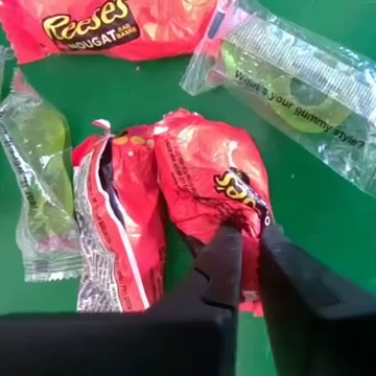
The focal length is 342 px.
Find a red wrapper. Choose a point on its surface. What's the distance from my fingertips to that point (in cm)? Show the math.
Where the fingertips would meet: pixel (255, 243), depth: about 10.9 cm
Red wrapper: pixel (204, 179), depth: about 10.2 cm
Ahead = object depth - fingertip depth = 10.2 - 10.9 = -0.7 cm
Right of the fingertips: about -1.6 cm
Down from the fingertips: about -2.0 cm
Straight-line distance = sqrt(ahead^2 + right^2 + down^2) = sqrt((-0.7)^2 + (-1.6)^2 + (-2.0)^2) = 2.7 cm
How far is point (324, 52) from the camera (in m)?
0.11
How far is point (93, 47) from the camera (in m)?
0.11
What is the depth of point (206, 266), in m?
0.07
